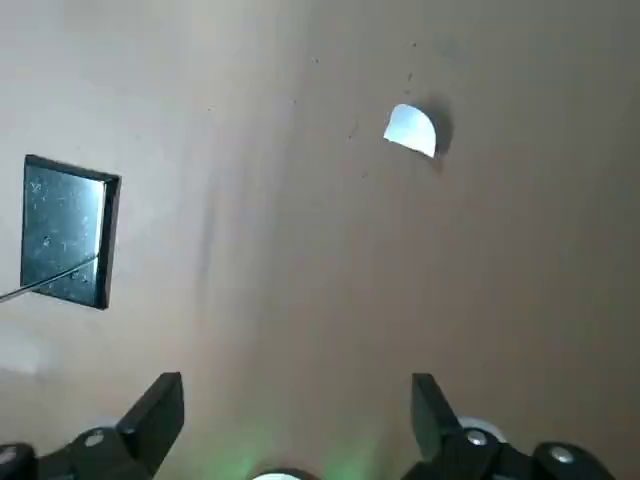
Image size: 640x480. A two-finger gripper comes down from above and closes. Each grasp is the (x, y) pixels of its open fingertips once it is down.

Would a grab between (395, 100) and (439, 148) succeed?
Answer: Yes

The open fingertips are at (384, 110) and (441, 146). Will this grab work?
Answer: Yes

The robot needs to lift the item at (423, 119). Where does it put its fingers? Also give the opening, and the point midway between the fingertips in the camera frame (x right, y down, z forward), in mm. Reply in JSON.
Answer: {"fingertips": [[389, 104], [439, 153]], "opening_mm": 90, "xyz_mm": [119, -143, 491]}

